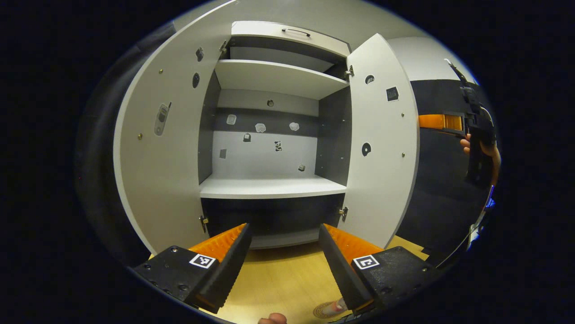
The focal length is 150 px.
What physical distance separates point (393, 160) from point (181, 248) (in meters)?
0.392

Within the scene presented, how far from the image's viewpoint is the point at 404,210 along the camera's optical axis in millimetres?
220

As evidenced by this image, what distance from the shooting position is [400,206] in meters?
0.230

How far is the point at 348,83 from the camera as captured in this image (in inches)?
16.71

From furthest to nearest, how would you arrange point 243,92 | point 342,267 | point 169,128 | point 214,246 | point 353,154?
point 243,92 → point 353,154 → point 169,128 → point 214,246 → point 342,267

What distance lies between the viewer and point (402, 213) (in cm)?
22.2

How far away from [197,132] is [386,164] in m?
0.462

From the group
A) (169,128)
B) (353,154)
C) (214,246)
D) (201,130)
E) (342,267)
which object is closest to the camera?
(342,267)

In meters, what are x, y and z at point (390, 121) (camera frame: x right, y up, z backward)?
(0.257, 0.120, -0.275)

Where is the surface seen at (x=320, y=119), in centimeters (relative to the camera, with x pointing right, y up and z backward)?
(16.0, 24.1, -63.8)

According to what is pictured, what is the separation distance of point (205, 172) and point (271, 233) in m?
0.323

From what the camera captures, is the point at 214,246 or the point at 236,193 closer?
the point at 214,246

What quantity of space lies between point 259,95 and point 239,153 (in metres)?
0.309

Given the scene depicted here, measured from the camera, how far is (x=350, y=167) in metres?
0.425

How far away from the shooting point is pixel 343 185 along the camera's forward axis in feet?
1.553

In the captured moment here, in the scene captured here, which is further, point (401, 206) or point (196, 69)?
point (401, 206)

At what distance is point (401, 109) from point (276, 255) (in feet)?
2.152

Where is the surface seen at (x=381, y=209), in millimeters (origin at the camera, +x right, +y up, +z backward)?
(233, -127, -283)

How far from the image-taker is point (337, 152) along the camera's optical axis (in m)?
0.523

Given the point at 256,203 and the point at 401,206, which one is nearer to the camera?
the point at 401,206

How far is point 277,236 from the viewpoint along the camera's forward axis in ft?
1.336

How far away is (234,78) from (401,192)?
659 millimetres

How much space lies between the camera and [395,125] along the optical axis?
261mm
